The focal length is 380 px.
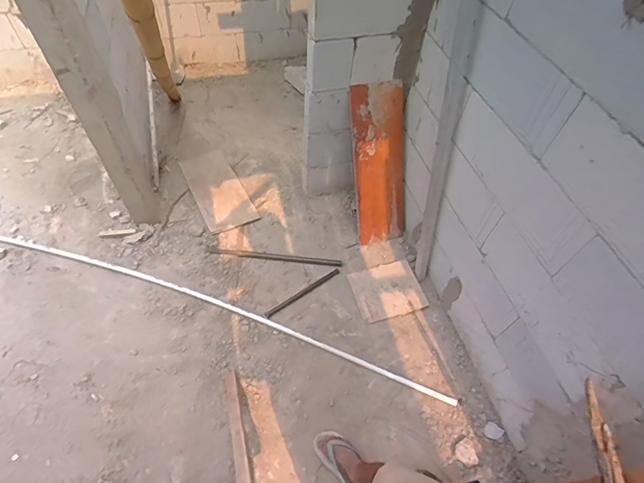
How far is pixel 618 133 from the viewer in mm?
803

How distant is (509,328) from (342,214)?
2.931ft

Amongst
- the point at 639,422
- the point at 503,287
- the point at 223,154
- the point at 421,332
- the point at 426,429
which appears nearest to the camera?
the point at 639,422

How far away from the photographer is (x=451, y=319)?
60.19 inches

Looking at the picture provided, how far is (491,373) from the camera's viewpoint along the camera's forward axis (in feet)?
4.405

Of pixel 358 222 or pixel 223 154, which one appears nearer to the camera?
pixel 358 222

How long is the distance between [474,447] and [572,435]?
34.9 centimetres

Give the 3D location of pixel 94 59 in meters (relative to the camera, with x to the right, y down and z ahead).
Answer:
(-0.765, -0.612, 1.280)

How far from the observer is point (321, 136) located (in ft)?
5.274

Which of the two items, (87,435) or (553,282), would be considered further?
(87,435)

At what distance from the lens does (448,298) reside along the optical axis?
4.981 feet

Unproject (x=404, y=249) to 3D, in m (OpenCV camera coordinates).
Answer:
(0.377, 0.034, 1.736)

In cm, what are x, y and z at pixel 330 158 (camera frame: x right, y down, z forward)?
(3.9, -36.9, 169.4)

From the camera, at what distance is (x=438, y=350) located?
1.493 metres

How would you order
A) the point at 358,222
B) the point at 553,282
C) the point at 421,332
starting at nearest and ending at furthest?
the point at 553,282
the point at 421,332
the point at 358,222

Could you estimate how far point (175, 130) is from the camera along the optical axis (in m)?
2.211

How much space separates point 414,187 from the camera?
164.7 centimetres

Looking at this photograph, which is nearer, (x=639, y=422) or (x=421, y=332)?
(x=639, y=422)

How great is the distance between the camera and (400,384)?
1.399m

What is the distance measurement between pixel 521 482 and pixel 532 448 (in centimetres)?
14.4

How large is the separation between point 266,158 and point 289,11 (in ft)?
3.466

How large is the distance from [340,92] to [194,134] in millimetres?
933

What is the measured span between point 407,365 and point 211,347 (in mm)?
746
